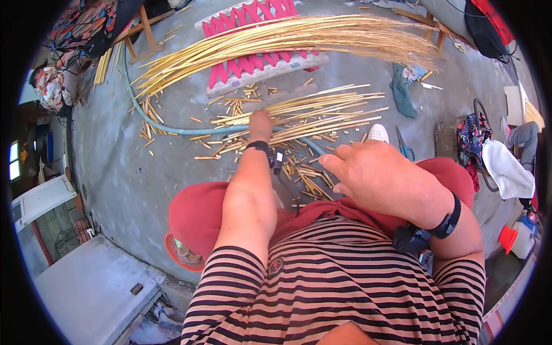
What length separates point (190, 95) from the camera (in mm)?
649

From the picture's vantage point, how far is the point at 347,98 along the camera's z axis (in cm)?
58.2

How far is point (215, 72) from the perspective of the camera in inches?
13.72

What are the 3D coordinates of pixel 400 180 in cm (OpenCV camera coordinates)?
(12.2, 0.8, 15.1)

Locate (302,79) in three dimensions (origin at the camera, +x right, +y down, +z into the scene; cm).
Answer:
(7.9, -33.9, 57.8)

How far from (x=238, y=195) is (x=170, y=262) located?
3.649 feet

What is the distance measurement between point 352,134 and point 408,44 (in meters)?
0.408

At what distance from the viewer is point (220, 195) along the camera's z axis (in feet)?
1.075

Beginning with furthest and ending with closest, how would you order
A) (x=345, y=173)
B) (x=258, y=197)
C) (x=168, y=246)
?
(x=168, y=246)
(x=258, y=197)
(x=345, y=173)

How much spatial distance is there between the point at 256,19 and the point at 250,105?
0.345 meters

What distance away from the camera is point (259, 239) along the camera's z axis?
0.793ft

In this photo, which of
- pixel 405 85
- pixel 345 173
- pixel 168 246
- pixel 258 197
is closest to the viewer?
pixel 345 173

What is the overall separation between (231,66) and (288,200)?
20.63 inches

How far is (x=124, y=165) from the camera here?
786 mm

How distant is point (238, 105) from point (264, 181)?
0.414m

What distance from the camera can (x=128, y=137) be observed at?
0.742 m

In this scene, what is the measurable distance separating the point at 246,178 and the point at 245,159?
0.064 m

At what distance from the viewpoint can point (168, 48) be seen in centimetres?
61.0

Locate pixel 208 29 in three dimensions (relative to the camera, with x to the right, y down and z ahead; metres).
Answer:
(-0.186, -0.371, 0.319)

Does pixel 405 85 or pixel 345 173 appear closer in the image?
pixel 345 173

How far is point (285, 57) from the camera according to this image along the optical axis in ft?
1.028

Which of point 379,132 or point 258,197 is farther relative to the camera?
point 379,132
